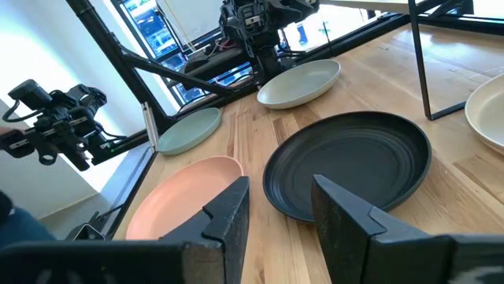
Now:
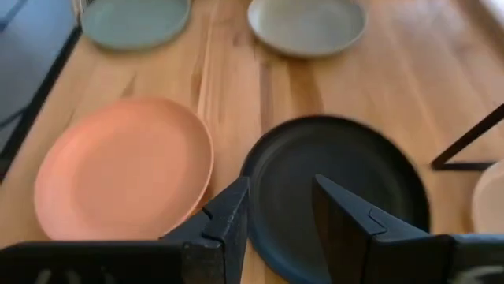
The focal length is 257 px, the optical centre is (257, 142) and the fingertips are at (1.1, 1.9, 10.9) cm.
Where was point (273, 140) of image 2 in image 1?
[285, 149]
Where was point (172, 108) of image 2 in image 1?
[213, 161]
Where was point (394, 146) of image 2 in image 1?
[388, 115]
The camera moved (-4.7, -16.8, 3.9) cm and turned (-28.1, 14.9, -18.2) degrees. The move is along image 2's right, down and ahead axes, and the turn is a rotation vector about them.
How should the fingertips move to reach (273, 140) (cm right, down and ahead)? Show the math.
Match in image 1: (285, 149)
Lens distortion: small
Corrected for the turn = (285, 149) rotated by (28.1, -14.9, 18.2) degrees = (235, 13)
Shift in y = 13 − 140 = -127 px
Pixels from centre = 13 − 142 = -129 px
Depth = (focal length × move down − pixels from centre × move ahead) ÷ shift = (257 × (-16.8) − (-129) × 3.9) ÷ (-127) = (-4317.6 − (-503.1)) ÷ (-127) = -3814.5 ÷ (-127) = 30.0 cm
Right of the camera = (x − centre x) × depth ÷ focal length = (273 − 257) × 30.0 ÷ 257 = 1.9 cm
Down from the camera = (y − centre y) × depth ÷ focal length = (140 − 142) × 30.0 ÷ 257 = -0.2 cm
From the fingertips = (right, down, depth) − fingertips = (1.9, -0.2, 30.0) − (1.1, 1.9, 10.9) = (0.8, -2.1, 19.1) cm
Would closing now pinch that exact spot? no
